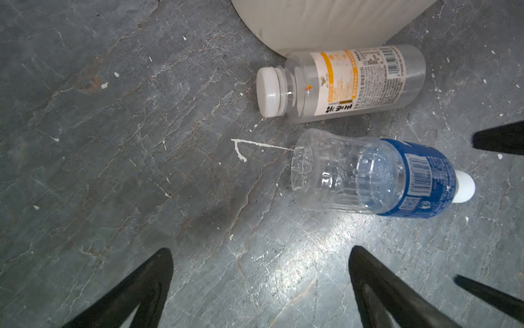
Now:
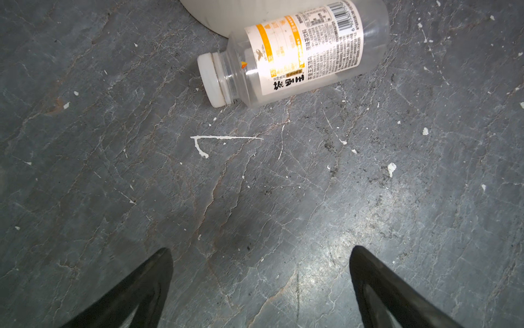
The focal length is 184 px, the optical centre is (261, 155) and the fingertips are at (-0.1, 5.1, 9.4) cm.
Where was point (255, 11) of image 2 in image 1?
[312, 37]
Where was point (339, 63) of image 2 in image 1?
[381, 100]
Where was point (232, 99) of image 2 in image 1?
[284, 112]
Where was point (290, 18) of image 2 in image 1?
[350, 54]
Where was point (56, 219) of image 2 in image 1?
[82, 203]
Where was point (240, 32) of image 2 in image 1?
[305, 56]
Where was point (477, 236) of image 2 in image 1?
[459, 258]
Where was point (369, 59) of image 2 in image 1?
[402, 100]
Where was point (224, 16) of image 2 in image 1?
[283, 34]
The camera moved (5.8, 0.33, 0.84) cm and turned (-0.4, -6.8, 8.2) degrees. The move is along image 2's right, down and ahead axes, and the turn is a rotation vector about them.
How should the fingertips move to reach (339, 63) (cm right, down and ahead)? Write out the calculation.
Match in image 1: (381, 100)
Lens distortion: small
With the camera's turn undone = (381, 100) rotated by (0.4, 6.8, -8.2) degrees = (405, 74)
Parallax in x = 405 - 339 = 66 px
Pixels from centre = 405 - 261 = 144 px
Depth = (focal length × move right - pixels from centre × move ahead) / parallax = (184 × 5.8 - 144 × 0.84) / 66 = (1067.2 - 120.96) / 66 = 946.24 / 66 = 14.3 cm
Right of the camera ≈ 6.1 cm
Down from the camera ≈ -6.7 cm
Offset = (right, down, depth) - fingertips = (6.1, -6.7, 14.3) - (-0.1, 5.1, 9.4) = (6.2, -11.8, 4.9) cm
Between the fingers? no
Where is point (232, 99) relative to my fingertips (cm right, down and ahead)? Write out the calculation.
Match in image 1: (284, 112)
Lens distortion: small
With the camera's turn undone = (284, 112) rotated by (0.4, 6.8, -8.2) degrees = (300, 105)
Parallax in x = 300 - 232 = 68 px
Pixels from centre = 300 - 261 = 39 px
Depth = (focal length × move right - pixels from centre × move ahead) / parallax = (184 × 5.8 - 39 × 0.84) / 68 = (1067.2 - 32.76) / 68 = 1034.44 / 68 = 15.2 cm
Right of the camera ≈ -2.5 cm
Down from the camera ≈ -4.4 cm
Offset = (right, down, depth) - fingertips = (-2.5, -4.4, 15.2) - (-0.1, 5.1, 9.4) = (-2.4, -9.5, 5.8) cm
Between the fingers? no
